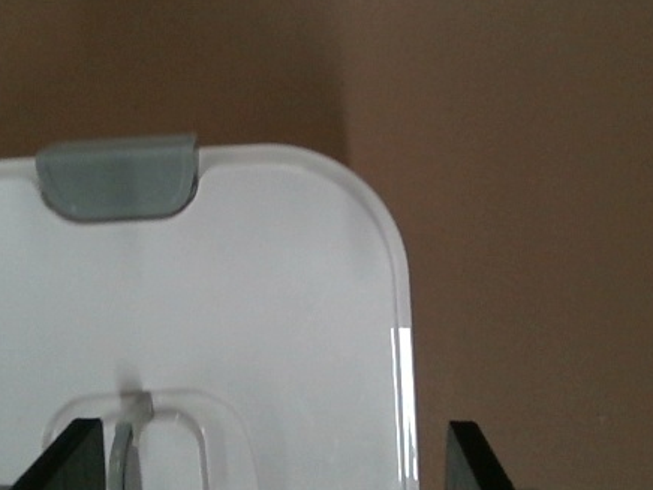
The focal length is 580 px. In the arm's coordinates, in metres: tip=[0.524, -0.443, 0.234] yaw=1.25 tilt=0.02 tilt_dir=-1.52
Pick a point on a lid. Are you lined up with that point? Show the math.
Lid: at (232, 331)
Going straight down, the gripper lands at: (290, 362)
Offset right in the picture ≈ -0.023 m
Offset up in the picture ≈ 0.013 m
Picture right, in the arm's axes = (cos(yaw), sin(yaw)) = (cos(1.25), sin(1.25)) = (0.315, 0.949)
Picture up, in the arm's axes = (-sin(yaw), cos(yaw)) = (-0.949, 0.315)
Move = offset right × picture right + offset up × picture up = -0.023 × (0.315, 0.949) + 0.013 × (-0.949, 0.315) = (-0.020, -0.018) m
New position = tip + move = (0.524, -0.443) + (-0.020, -0.018) = (0.504, -0.461) m
Length of the move = √((-0.020)² + (-0.018)²) = 0.027 m
Lined up (within 0.02 m)? 0.027 ≥ 0.02, so no
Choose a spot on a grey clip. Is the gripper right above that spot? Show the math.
Grey clip: at (116, 180)
Going straight down, the gripper lands at: (290, 362)
Offset right in the picture ≈ -0.067 m
Offset up in the picture ≈ 0.078 m
Picture right, in the arm's axes = (cos(yaw), sin(yaw)) = (cos(1.25), sin(1.25)) = (0.315, 0.949)
Picture up, in the arm's axes = (-sin(yaw), cos(yaw)) = (-0.949, 0.315)
Move = offset right × picture right + offset up × picture up = -0.067 × (0.315, 0.949) + 0.078 × (-0.949, 0.315) = (-0.095, -0.039) m
New position = tip + move = (0.524, -0.443) + (-0.095, -0.039) = (0.429, -0.482) m
Length of the move = √((-0.095)² + (-0.039)²) = 0.103 m
Lined up (within 0.02 m)? 0.103 ≥ 0.02, so no
